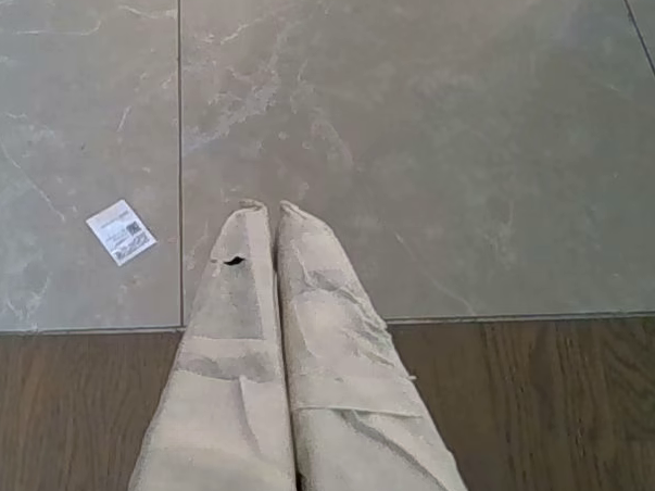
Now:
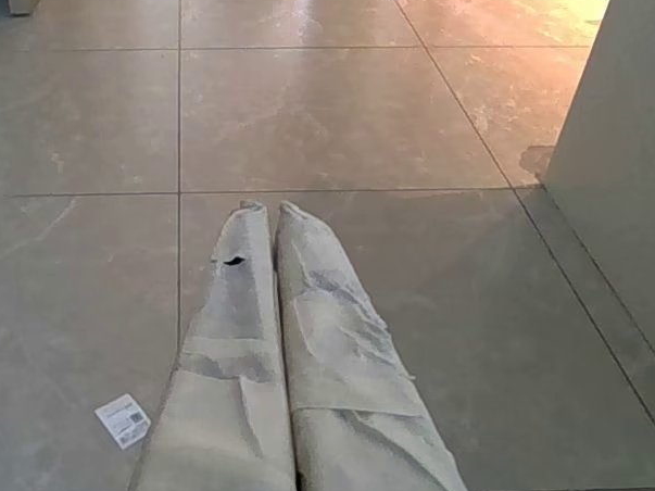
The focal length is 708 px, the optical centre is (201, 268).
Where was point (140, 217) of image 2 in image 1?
out of view
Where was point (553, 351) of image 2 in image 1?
[616, 145]
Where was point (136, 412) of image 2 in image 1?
[132, 222]
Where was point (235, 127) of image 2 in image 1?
out of view
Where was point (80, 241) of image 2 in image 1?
[60, 3]
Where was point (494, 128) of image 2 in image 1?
out of view
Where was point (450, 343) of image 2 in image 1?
[496, 136]
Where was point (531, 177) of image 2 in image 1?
out of view
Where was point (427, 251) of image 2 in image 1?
[480, 14]
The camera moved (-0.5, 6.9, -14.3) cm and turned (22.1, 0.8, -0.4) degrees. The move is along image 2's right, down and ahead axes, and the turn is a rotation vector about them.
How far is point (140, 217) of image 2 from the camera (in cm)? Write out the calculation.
Match in image 1: out of view, so can't triangulate
Depth by eye ≈ 122.4 cm
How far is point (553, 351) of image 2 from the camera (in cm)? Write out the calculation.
Match in image 1: (616, 145)
Lens distortion: small
With the camera's turn undone = (616, 145) rotated by (-22.1, -0.8, 0.4) degrees = (606, 424)
Shift in y = 424 - 351 = 73 px
Pixels from centre = 424 - 268 = 156 px
Depth = (focal length · move down - pixels from centre · move ahead) / shift = (708 · 6.9 - 156 · (-14.3)) / 73 = (4885.2 - (-2230.8)) / 73 = 7116 / 73 = 97.5 cm
